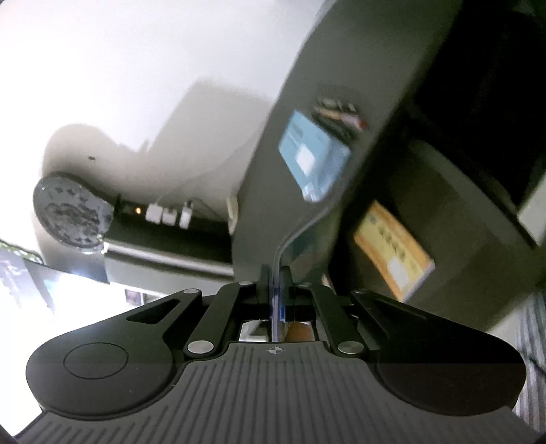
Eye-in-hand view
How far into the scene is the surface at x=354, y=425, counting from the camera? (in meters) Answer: Approximately 0.036 meters.
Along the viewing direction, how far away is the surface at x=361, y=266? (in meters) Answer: Estimated at 0.415 meters.
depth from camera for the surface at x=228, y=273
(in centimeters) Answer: The depth is 82.2 centimeters.
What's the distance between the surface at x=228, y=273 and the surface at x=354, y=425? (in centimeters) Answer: Straight line: 81.6 centimeters.
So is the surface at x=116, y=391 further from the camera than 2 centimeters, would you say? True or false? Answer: true
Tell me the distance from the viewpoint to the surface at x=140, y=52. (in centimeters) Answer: That's 46.2 centimeters.
